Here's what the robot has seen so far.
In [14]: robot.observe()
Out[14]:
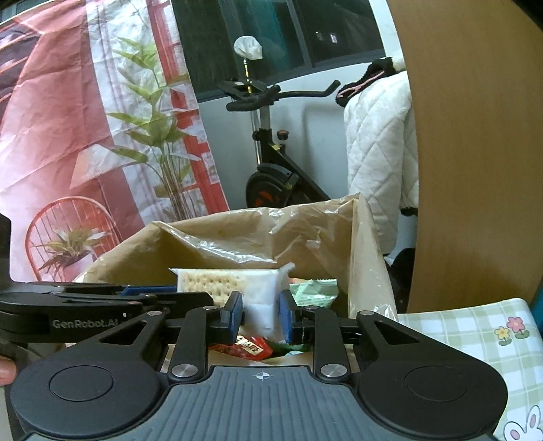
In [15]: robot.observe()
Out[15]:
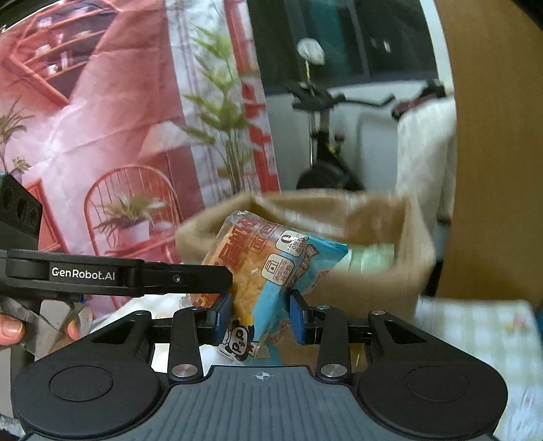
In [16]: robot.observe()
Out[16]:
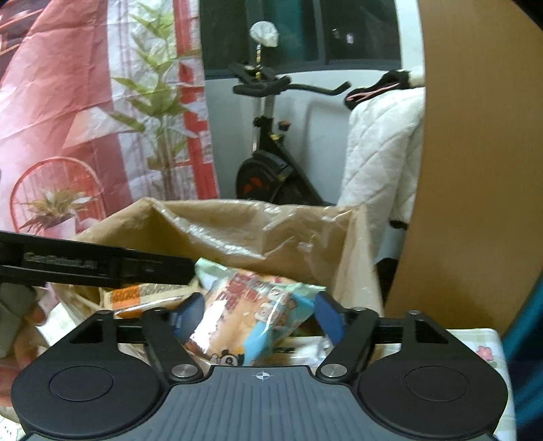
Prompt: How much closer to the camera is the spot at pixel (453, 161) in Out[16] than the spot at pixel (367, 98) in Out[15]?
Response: 82.9 centimetres

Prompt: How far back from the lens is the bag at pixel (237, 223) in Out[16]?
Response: About 31.5 centimetres

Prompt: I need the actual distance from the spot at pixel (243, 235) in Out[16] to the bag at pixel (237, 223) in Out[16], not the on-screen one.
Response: About 1.7 centimetres

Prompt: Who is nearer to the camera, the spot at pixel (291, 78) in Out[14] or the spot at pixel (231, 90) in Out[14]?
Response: The spot at pixel (231, 90) in Out[14]

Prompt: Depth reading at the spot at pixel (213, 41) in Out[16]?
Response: About 129.9 centimetres

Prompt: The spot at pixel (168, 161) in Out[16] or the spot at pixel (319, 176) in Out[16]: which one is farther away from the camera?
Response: The spot at pixel (319, 176) in Out[16]

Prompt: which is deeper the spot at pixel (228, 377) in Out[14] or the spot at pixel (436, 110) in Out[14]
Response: The spot at pixel (436, 110) in Out[14]

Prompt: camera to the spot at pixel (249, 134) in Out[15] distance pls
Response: About 111.9 centimetres

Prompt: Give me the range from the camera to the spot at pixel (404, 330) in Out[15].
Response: About 7.4 centimetres

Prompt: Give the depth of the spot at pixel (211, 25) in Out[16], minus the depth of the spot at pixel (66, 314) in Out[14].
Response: 113.7 centimetres

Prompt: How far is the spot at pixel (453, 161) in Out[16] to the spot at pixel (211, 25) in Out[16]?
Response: About 170.4 centimetres

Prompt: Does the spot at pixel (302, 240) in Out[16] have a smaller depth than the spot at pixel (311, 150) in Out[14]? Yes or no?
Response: Yes

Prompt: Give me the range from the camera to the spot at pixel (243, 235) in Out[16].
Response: About 31.3 centimetres

